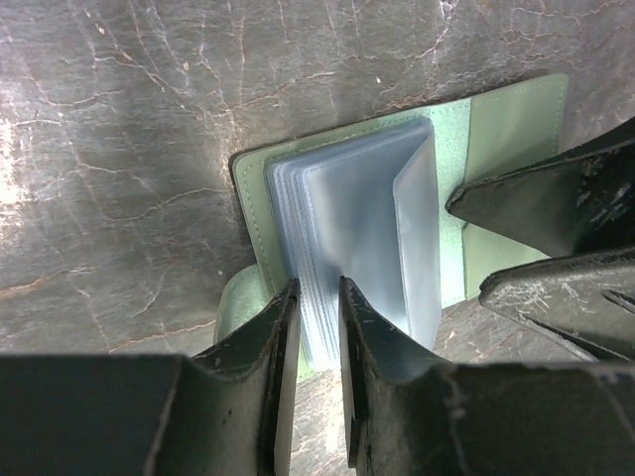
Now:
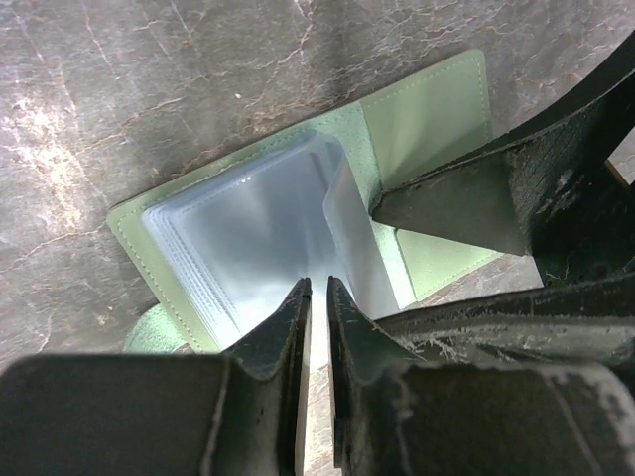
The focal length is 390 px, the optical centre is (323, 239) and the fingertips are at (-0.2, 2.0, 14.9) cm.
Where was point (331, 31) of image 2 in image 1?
[460, 37]
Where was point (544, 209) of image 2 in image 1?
[597, 218]
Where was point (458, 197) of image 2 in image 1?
[533, 199]
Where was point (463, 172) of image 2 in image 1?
[544, 174]
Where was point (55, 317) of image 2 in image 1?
[168, 275]
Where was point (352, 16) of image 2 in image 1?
[478, 28]
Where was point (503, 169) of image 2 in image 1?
[578, 176]
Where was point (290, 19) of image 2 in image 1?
[433, 19]
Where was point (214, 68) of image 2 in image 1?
[366, 51]
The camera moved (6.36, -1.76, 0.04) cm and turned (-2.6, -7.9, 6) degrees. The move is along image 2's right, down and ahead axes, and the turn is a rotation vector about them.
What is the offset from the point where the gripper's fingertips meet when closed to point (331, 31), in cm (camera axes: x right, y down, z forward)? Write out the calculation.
Match in image 1: (460, 37)
Lens distortion: small
Corrected for the turn = (460, 37) rotated by (2.6, 7.9, -6) degrees = (503, -16)
Disparity in x = 503 - 331 = 172 px
Pixels from centre = 503 - 323 = 180 px
Depth = (focal length * move right - pixels from centre * move ahead) / disparity = (390 * 6.36 - 180 * 0.04) / 172 = (2480.4 - 7.2) / 172 = 2473.2 / 172 = 14.4 cm
Right of the camera = (x - centre x) * depth / focal length = (331 - 323) * 14.4 / 390 = 0.3 cm
Down from the camera = (y - centre y) * depth / focal length = (31 - 239) * 14.4 / 390 = -7.7 cm
From the fingertips = (right, down, depth) - fingertips = (0.3, -7.7, 14.4) - (-0.2, 2.0, 14.9) = (0.5, -9.7, -0.5) cm
Would closing now pinch that exact spot? no
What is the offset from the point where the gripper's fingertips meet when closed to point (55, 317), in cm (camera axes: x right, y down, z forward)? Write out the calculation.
Match in image 1: (168, 275)
Lens distortion: small
Corrected for the turn = (168, 275) rotated by (2.6, 7.9, -6) degrees = (231, 269)
Disparity in x = 231 - 55 = 176 px
Pixels from centre = 231 - 323 = -92 px
Depth = (focal length * move right - pixels from centre * move ahead) / disparity = (390 * 6.36 - (-92) * 0.04) / 176 = (2480.4 - (-3.68)) / 176 = 2484.08 / 176 = 14.1 cm
Right of the camera = (x - centre x) * depth / focal length = (55 - 323) * 14.1 / 390 = -9.7 cm
Down from the camera = (y - centre y) * depth / focal length = (317 - 239) * 14.1 / 390 = 2.8 cm
From the fingertips = (right, down, depth) - fingertips = (-9.7, 2.8, 14.1) - (-0.2, 2.0, 14.9) = (-9.5, 0.8, -0.8) cm
Would closing now pinch that exact spot? no
